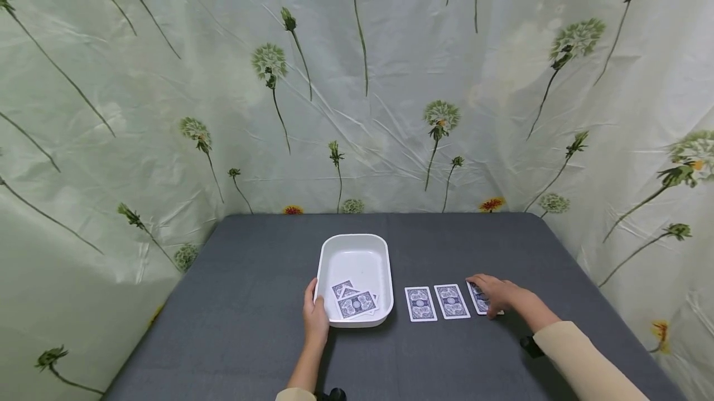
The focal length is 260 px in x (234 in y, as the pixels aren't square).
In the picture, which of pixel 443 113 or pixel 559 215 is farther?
pixel 559 215

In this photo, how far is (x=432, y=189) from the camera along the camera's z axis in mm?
765

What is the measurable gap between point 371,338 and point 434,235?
0.345 metres

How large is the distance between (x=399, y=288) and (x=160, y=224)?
0.615 metres

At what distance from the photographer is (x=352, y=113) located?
630 millimetres

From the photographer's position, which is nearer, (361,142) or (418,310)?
(418,310)

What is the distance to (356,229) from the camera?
0.788 meters

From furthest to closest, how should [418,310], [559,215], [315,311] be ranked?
[559,215]
[418,310]
[315,311]

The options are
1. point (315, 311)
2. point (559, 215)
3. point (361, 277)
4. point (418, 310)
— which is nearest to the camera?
point (315, 311)

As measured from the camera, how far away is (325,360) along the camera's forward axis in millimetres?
501

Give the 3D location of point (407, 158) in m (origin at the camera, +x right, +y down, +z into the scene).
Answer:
(0.127, -0.127, 0.708)

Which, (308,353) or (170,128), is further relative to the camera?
(170,128)

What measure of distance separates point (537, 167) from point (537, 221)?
0.568 ft

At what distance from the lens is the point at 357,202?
81.8 centimetres

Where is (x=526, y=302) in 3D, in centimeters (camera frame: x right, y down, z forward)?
(28.0, 19.1, 44.2)

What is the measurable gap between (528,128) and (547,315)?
0.472m

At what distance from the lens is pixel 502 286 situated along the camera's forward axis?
51.2 centimetres

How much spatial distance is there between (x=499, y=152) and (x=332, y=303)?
0.587m

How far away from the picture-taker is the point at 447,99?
0.589 metres

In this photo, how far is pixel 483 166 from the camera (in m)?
0.701

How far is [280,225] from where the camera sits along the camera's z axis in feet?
2.687

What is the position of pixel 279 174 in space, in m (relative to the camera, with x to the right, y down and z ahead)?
(-0.236, -0.084, 0.759)

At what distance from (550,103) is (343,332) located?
0.725 metres
